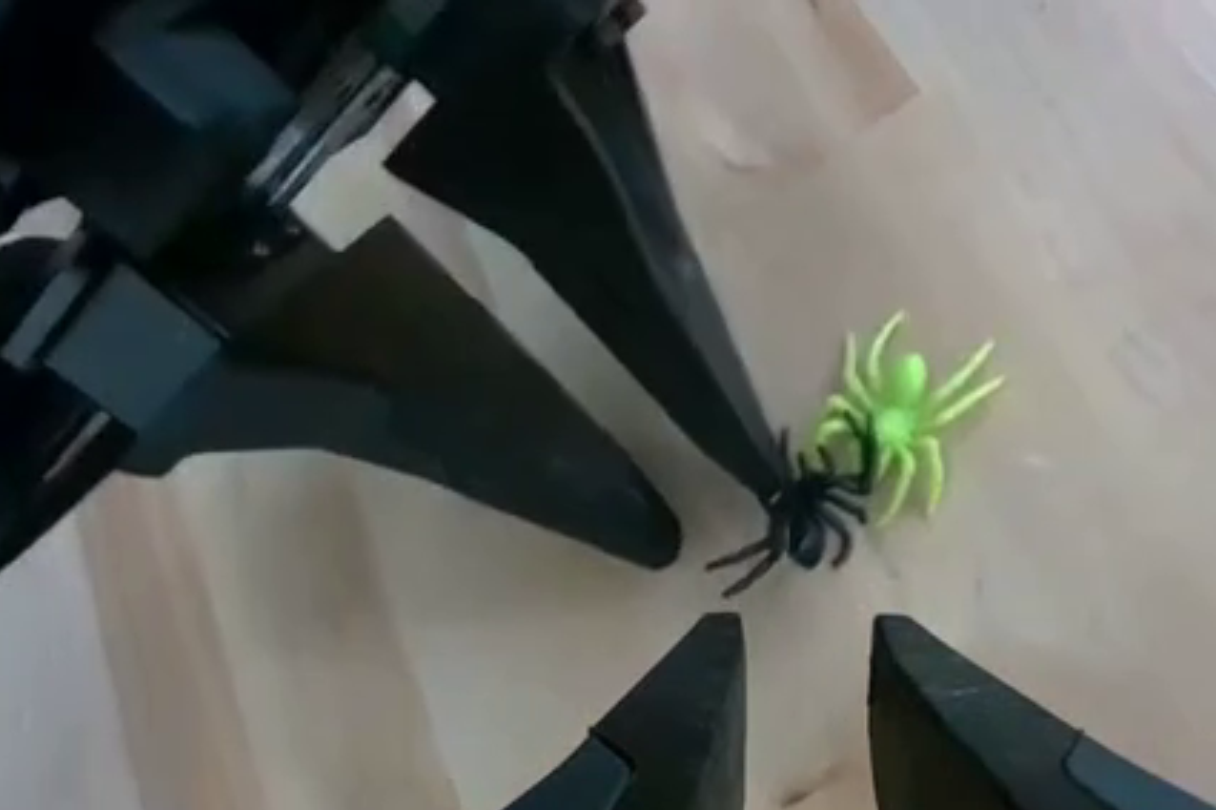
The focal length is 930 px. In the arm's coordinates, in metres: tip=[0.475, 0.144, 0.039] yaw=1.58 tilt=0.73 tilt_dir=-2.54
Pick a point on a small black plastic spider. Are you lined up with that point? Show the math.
Small black plastic spider: pixel (802, 519)
Going straight down, the gripper lands at: (910, 681)
Error right in the image ≈ -0.016 m
Error up in the image ≈ 0.026 m
Image right, in the arm's axes = (cos(yaw), sin(yaw)) = (cos(1.58), sin(1.58)) = (-0.009, 1.000)
Image up, in the arm's axes = (-sin(yaw), cos(yaw)) = (-1.000, -0.009)
Move = error right × image right + error up × image up = -0.016 × (-0.009, 1.000) + 0.026 × (-1.000, -0.009) = (-0.026, -0.016) m
Target = tip + move = (0.475, 0.144) + (-0.026, -0.016) = (0.449, 0.128) m
Distance to move = √((-0.026)² + (-0.016)²) = 0.031 m
Lined up (within 0.02 m)? 0.031 ≥ 0.02, so no
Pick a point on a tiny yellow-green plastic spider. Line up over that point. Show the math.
Tiny yellow-green plastic spider: pixel (885, 399)
Going straight down, the gripper lands at: (910, 681)
Error right in the image ≈ -0.002 m
Error up in the image ≈ 0.045 m
Image right, in the arm's axes = (cos(yaw), sin(yaw)) = (cos(1.58), sin(1.58)) = (-0.009, 1.000)
Image up, in the arm's axes = (-sin(yaw), cos(yaw)) = (-1.000, -0.009)
Move = error right × image right + error up × image up = -0.002 × (-0.009, 1.000) + 0.045 × (-1.000, -0.009) = (-0.045, -0.002) m
Target = tip + move = (0.475, 0.144) + (-0.045, -0.002) = (0.430, 0.142) m
Distance to move = √((-0.045)² + (-0.002)²) = 0.045 m
Lined up already (within 0.02 m)? 0.045 ≥ 0.02, so no
